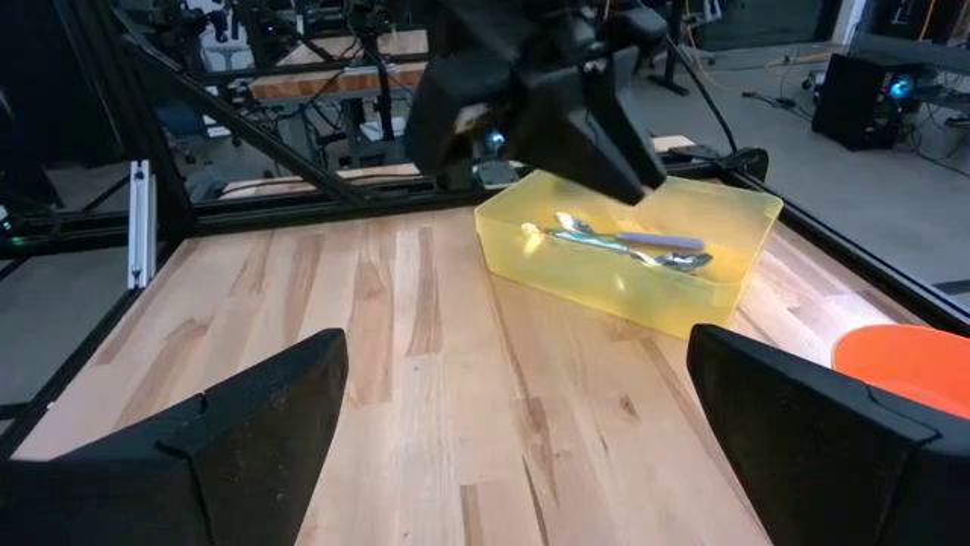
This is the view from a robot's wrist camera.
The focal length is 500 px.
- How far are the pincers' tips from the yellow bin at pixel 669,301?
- About 326 millimeters straight-line.
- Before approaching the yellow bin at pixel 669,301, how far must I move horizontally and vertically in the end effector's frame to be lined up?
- Shift 139 millimeters to the right and 108 millimeters down.
